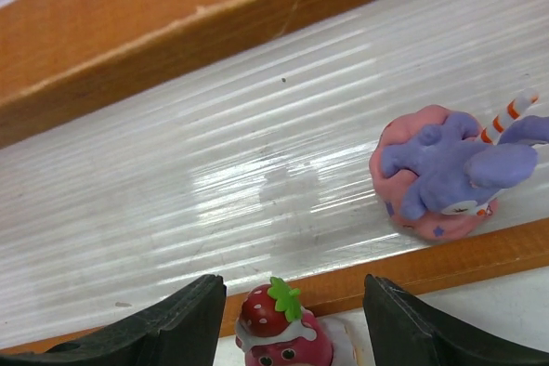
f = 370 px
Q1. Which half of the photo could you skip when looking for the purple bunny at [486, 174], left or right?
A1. left

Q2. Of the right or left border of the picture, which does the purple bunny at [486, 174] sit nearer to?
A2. right

